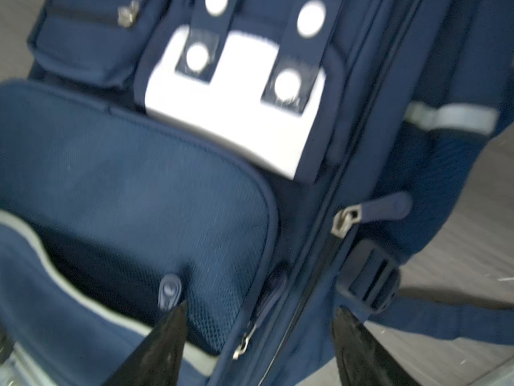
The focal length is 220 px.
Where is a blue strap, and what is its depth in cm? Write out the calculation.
Pixel: (439, 320)
Opposite edges: (450, 339), (454, 305)
Size in pixels = sqrt((454 - 450)^2 + (339 - 305)^2) = 34 px
Actual size ≈ 2.4 cm
Distance = focal length * actual size / size in pixels = 220 * 2.4 / 34 = 15.5 cm
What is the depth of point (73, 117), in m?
0.149
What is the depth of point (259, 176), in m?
0.117
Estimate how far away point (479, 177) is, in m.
0.163
